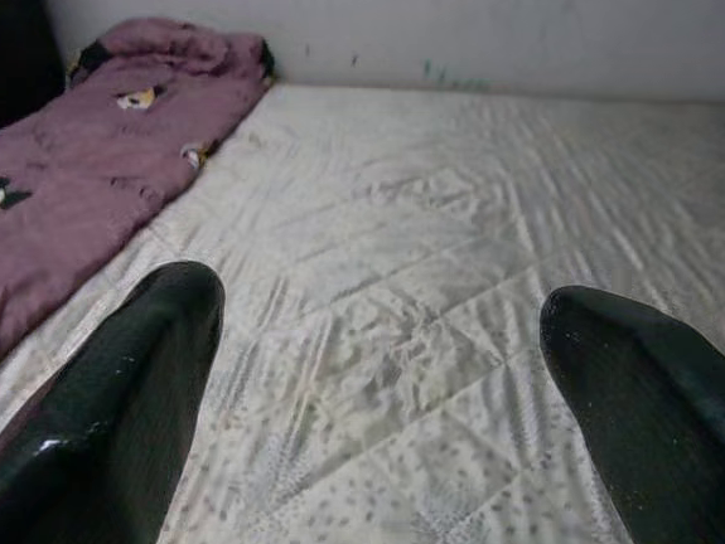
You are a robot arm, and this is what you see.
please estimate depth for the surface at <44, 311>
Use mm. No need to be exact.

585 millimetres

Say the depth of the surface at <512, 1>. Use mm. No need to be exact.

1150 millimetres

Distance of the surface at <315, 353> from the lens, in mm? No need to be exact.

555 millimetres

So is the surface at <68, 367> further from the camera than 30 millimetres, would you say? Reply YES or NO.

YES

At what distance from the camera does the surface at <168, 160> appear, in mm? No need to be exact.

869 millimetres

